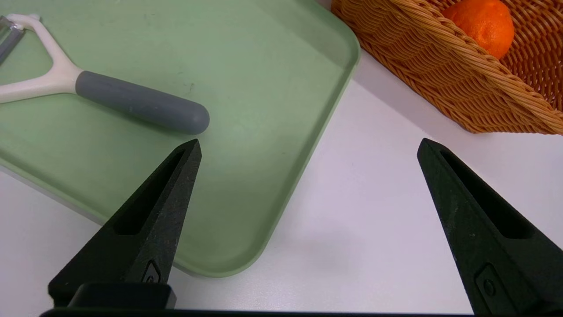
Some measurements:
Determine whether point 223,89 or point 18,241 is closer to the camera.
Answer:
point 18,241
Along the viewing direction, how far away is point 242,175 in cm?
Answer:
21.7
Please report the distance between the lens and point 506,243. (Unit: cm)
Answer:
6.9
What distance is point 443,127 from the camera at in cm?
Answer:
31.6
